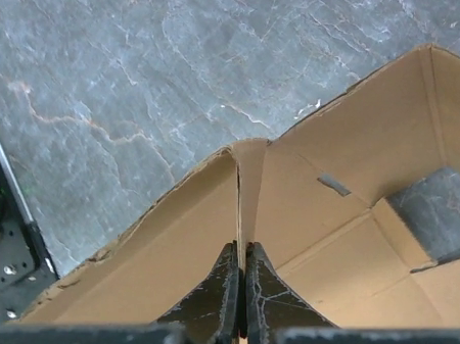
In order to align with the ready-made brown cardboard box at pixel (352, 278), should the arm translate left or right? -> right
